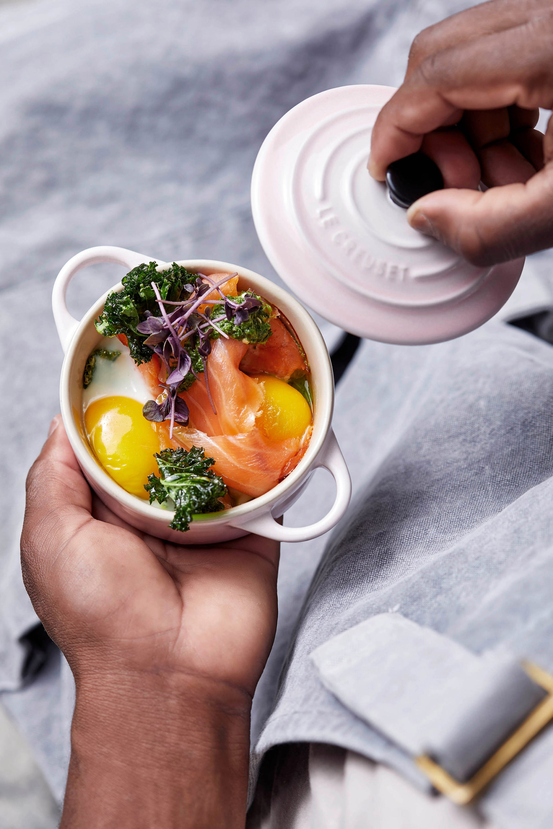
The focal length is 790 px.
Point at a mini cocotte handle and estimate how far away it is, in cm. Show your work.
Pixel: (330, 518)
Edges: (265, 537), (347, 467)
Span in pixels = √((347 - 265)² + (537 - 467)²) = 108 px
Actual span ≈ 4.0 cm
Distance = focal length × actual span / span in pixels = 790 × 4.0 / 108 = 29.3 cm
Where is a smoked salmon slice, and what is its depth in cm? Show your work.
Pixel: (246, 457)
Edges: (173, 438), (293, 467)
Span in pixels = √((293 - 173)² + (467 - 438)²) = 123 px
Actual span ≈ 4.6 cm
Distance = focal length × actual span / span in pixels = 790 × 4.6 / 123 = 29.5 cm
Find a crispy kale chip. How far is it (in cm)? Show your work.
Pixel: (141, 302)
Edges: (113, 336), (177, 264)
Span in pixels = √((177 - 113)² + (336 - 264)²) = 96 px
Actual span ≈ 3.6 cm
Distance = focal length × actual span / span in pixels = 790 × 3.6 / 96 = 29.6 cm
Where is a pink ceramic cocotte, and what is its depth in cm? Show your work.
Pixel: (241, 513)
Edges: (52, 294), (333, 526)
Span in pixels = √((333 - 52)² + (526 - 294)²) = 364 px
Actual span ≈ 13.8 cm
Distance = focal length × actual span / span in pixels = 790 × 13.8 / 364 = 30.0 cm
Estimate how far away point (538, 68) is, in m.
0.253
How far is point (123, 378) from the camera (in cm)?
31.3
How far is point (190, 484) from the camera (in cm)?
28.1
